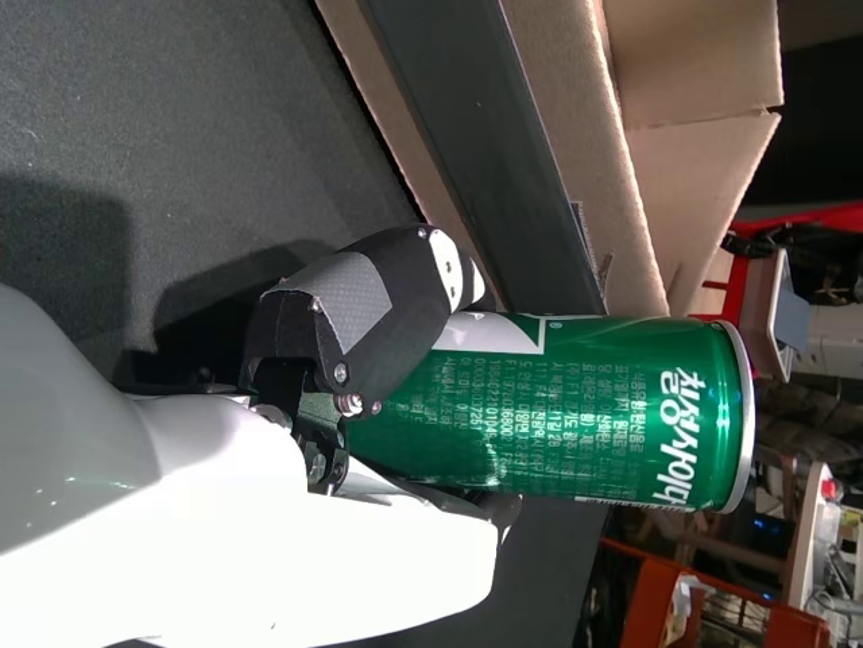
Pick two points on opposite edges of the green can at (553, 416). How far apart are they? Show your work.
Actual span ≈ 4.2 cm
Endpoints: (546, 495), (562, 317)
Span in the image = √((562 − 546)² + (495 − 317)²) = 179 px
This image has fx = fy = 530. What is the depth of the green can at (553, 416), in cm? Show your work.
Depth = focal length × actual span ÷ span in the image = 530 × 4.2 ÷ 179 = 12.4 cm
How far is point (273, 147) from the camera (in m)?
0.17
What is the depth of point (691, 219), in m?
0.25
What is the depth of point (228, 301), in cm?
16.7
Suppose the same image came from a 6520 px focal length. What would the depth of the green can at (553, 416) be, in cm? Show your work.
Depth = focal length × actual span ÷ span in the image = 6520 × 4.2 ÷ 179 = 153.0 cm
